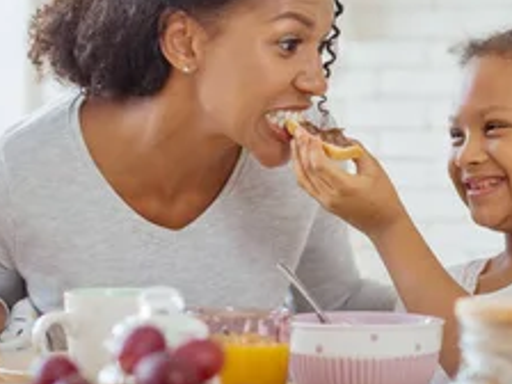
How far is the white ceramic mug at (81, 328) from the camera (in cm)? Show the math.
Opposite edges: (136, 288), (88, 378)
Actual span ≈ 9.2 cm
Span in pixels = √((136 − 88)² + (378 − 288)²) = 102 px
Focal length ≈ 1710 px
Distance from the camera = focal length × actual span / span in pixels = 1710 × 9.2 / 102 = 154.2 cm
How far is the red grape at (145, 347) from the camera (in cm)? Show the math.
Opposite edges: (118, 364), (162, 333)
Actual span ≈ 4.0 cm
Span in pixels = √((162 − 118)² + (364 − 333)²) = 54 px
Distance from the camera = focal length × actual span / span in pixels = 1710 × 4.0 / 54 = 126.7 cm
